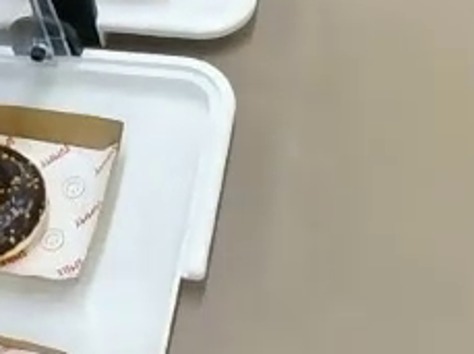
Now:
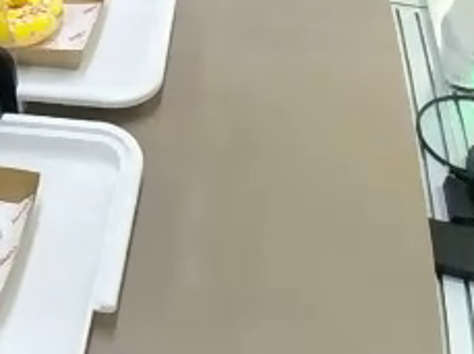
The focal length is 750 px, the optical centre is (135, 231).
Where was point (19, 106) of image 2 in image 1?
[100, 39]
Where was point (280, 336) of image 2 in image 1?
[376, 302]
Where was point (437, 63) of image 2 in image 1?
out of view
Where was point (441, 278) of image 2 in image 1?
out of view
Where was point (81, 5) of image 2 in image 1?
out of view
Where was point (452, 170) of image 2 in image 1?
out of view
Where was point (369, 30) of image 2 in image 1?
out of view
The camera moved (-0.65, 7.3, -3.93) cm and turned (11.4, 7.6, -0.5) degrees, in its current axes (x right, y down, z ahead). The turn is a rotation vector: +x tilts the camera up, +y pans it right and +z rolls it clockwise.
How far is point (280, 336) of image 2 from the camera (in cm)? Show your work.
Same point in image 1: (376, 302)
Lens distortion: too large to triangulate
Depth by eye ≈ 53.1 cm
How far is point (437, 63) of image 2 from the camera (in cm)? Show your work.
Same point in image 1: out of view, so can't triangulate
Depth by eye ≈ 95.1 cm
